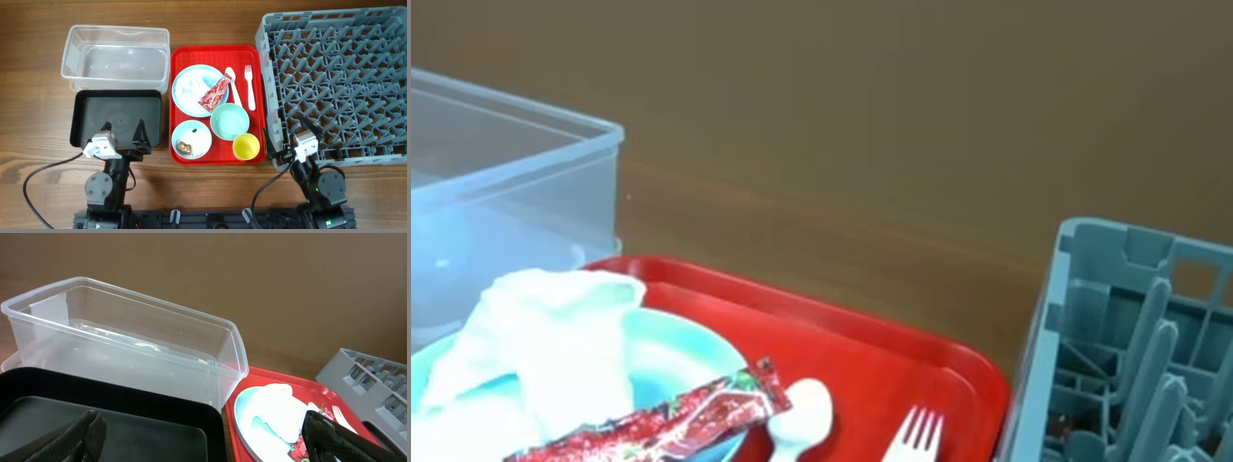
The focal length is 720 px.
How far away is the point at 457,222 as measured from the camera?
0.412 m

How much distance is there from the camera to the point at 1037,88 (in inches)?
22.30

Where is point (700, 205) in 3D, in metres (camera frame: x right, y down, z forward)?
(-0.109, -0.023, 0.667)

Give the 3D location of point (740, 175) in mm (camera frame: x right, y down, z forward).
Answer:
(-77, -54, 709)

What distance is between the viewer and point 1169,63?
0.520 meters

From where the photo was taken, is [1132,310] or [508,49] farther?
[508,49]

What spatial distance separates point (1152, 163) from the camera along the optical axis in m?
0.547

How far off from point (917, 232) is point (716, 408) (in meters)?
0.346

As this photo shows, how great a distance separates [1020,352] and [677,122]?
41.4 cm

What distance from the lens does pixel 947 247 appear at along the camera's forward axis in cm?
63.1

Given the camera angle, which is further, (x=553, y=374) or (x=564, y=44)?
(x=564, y=44)

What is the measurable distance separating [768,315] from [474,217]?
0.188 metres

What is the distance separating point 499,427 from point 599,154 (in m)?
0.192

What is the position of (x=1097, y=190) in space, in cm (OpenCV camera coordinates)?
(22.6, -3.4, 57.1)

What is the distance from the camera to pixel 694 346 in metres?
0.432

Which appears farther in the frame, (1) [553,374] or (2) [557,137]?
(2) [557,137]

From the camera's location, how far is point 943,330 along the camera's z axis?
500 mm

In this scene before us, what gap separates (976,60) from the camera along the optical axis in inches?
22.83

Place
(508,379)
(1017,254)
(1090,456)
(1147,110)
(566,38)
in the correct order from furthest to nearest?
(566,38)
(1017,254)
(1147,110)
(508,379)
(1090,456)

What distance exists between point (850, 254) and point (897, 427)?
230 mm

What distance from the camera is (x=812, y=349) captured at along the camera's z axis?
0.461 metres

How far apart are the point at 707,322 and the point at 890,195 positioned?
0.237m

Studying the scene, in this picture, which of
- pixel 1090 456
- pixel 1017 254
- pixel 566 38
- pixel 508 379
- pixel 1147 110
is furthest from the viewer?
pixel 566 38
